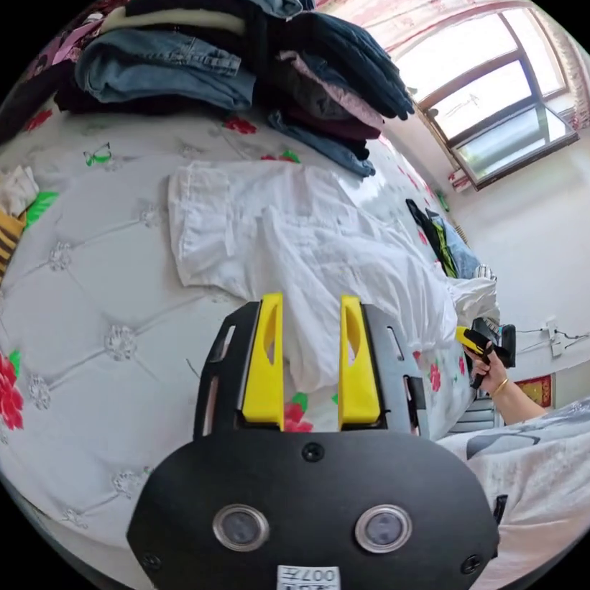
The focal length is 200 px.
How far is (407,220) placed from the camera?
0.732 metres

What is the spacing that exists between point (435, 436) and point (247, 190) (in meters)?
0.733

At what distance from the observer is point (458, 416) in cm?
50.7

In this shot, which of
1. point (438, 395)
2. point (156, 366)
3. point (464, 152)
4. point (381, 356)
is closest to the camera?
point (381, 356)

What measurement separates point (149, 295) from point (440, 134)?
2.772m

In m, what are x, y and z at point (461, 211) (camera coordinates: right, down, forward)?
(1.986, -1.023, 1.781)

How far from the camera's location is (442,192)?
1.912 meters

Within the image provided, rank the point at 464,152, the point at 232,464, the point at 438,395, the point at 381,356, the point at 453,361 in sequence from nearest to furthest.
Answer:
the point at 232,464 < the point at 381,356 < the point at 438,395 < the point at 453,361 < the point at 464,152

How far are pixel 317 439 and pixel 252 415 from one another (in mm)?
25

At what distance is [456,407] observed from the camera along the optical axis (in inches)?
19.85

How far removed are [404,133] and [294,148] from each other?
176.5 cm

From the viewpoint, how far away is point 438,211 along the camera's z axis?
1.460 meters

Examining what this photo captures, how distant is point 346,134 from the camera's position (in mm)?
485

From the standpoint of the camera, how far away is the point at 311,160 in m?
0.468

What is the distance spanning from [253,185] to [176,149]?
15.6 cm

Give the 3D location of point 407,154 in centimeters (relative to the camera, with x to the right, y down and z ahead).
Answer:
(110.2, -143.7, 153.7)

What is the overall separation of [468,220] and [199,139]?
8.788 feet

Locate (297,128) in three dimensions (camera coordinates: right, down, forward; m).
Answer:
(-0.006, -0.454, 0.445)

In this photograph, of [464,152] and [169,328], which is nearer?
[169,328]

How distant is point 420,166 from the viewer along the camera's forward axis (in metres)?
1.647

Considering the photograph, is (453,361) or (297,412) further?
(453,361)

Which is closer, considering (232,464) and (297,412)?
(232,464)

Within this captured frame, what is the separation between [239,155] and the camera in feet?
1.097
